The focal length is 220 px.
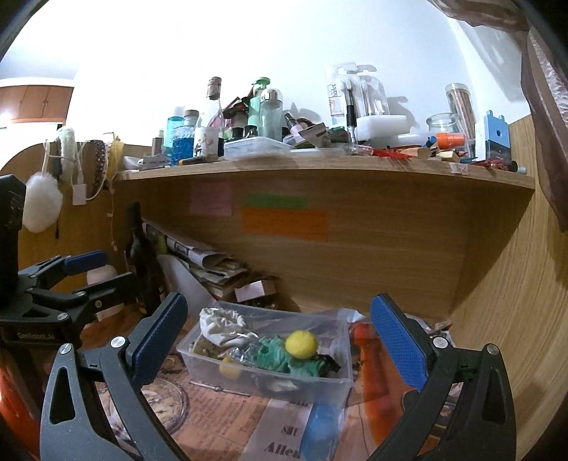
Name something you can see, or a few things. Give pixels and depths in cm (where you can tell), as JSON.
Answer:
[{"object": "clear plastic box", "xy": [320, 390]}, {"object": "white cloth pouch", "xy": [220, 325], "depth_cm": 33.1}, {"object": "yellow pom-pom", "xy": [301, 343], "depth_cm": 29.0}]

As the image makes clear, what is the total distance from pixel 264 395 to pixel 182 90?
2.679 feet

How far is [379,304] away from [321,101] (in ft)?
1.477

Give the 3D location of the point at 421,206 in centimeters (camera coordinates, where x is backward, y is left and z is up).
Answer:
(-36.6, -28.4, 5.8)

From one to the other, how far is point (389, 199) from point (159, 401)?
1.773 ft

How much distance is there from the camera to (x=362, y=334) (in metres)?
0.439

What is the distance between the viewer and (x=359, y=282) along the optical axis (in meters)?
0.448

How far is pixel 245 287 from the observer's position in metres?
0.476

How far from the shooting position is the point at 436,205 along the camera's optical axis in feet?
1.153

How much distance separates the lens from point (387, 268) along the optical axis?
0.418m

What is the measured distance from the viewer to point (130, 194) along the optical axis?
0.464 metres

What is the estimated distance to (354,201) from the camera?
422 mm

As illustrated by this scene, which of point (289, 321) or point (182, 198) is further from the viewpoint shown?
point (182, 198)

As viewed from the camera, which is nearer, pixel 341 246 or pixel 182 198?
pixel 341 246

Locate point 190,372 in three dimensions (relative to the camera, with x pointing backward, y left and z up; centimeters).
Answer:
(-28.9, 14.7, -22.7)

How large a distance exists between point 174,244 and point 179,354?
241 mm

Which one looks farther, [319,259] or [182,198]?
[182,198]

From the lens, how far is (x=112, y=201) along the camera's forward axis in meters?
0.412
